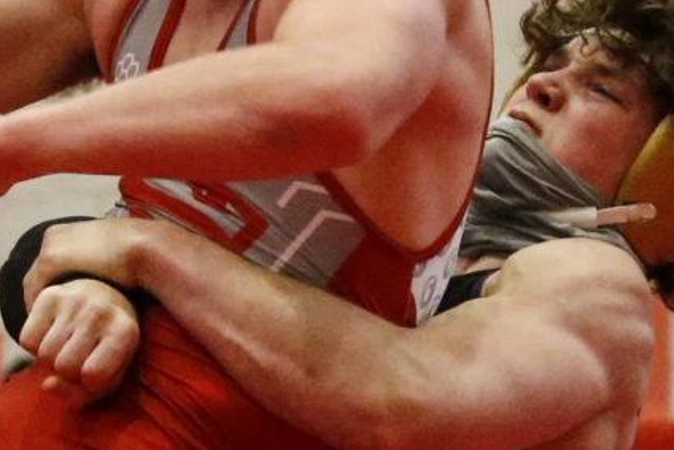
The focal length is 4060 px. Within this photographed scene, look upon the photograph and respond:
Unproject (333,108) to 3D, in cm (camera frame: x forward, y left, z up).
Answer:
(344, 0, 10)

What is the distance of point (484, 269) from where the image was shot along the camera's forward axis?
4874 millimetres

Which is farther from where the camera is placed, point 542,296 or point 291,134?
point 542,296

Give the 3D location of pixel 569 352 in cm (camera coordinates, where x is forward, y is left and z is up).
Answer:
(424, -24, -13)

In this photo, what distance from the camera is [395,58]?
354 cm

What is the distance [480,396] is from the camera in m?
4.00

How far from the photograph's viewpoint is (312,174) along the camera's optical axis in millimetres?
3901

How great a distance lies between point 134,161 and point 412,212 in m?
0.59

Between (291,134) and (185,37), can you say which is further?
(185,37)

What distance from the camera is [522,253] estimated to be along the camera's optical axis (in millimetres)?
4554

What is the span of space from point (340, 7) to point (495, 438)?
633 millimetres

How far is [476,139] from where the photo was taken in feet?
13.4

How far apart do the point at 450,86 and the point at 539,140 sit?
1043 millimetres

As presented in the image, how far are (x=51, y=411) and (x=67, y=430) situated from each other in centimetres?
6

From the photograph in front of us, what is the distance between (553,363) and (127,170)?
0.81 m

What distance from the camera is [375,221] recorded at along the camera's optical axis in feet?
13.1

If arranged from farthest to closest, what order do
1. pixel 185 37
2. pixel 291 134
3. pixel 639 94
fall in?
pixel 639 94 > pixel 185 37 > pixel 291 134

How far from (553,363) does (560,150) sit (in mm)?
865

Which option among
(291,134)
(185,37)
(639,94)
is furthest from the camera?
(639,94)

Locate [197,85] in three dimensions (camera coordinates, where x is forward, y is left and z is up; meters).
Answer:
(3.50, 0.12, 0.12)

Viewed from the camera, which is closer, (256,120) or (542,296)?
(256,120)

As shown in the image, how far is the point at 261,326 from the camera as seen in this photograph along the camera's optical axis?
385cm

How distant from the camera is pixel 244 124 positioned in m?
3.44
